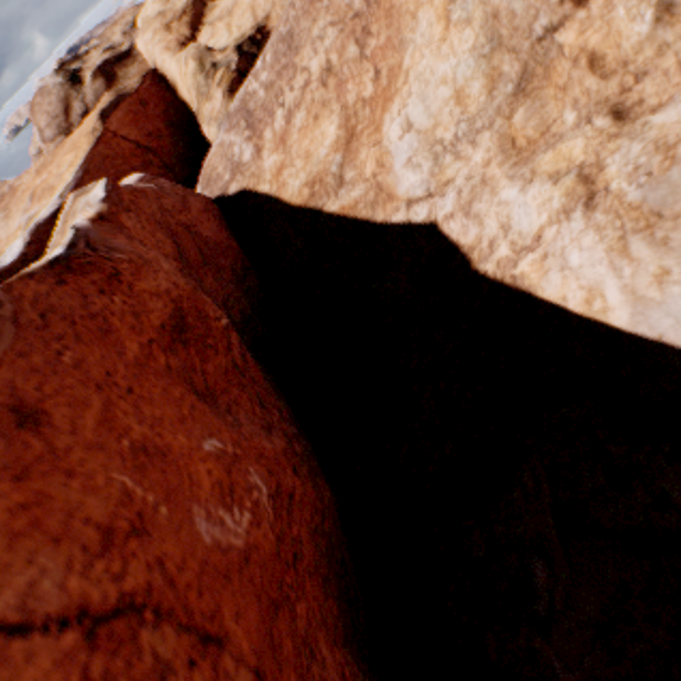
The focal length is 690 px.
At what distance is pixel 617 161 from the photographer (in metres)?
12.4

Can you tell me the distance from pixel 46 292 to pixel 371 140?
40.4ft

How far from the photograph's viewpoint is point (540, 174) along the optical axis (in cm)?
1426

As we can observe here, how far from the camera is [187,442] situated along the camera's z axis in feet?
30.7

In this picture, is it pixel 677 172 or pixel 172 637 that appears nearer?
pixel 172 637

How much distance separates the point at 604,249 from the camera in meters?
11.9

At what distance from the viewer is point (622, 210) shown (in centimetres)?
1180

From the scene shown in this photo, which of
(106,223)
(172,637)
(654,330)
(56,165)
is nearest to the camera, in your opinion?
(172,637)

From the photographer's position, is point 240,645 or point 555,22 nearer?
point 240,645

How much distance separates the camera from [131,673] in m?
6.25

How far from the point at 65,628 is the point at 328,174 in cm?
1678

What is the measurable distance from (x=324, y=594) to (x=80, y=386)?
5106mm

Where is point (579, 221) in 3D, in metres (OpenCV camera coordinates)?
(4.60, -2.32, 12.61)

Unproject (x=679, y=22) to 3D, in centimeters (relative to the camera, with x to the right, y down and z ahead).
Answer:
(670, -629, 1244)

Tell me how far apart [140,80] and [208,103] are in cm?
690

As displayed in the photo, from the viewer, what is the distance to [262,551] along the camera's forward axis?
30.2 feet

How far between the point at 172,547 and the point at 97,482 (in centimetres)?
107

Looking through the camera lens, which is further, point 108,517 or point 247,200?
point 247,200

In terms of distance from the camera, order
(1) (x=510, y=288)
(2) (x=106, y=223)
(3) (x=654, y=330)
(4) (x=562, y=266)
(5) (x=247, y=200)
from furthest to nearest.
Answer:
1. (5) (x=247, y=200)
2. (2) (x=106, y=223)
3. (1) (x=510, y=288)
4. (4) (x=562, y=266)
5. (3) (x=654, y=330)

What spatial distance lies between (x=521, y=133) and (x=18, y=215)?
94.1ft

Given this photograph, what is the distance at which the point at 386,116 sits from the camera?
19.6 meters

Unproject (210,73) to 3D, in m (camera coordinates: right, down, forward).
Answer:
(-6.05, -12.80, 32.17)

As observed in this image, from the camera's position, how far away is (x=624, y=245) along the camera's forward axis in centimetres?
1160
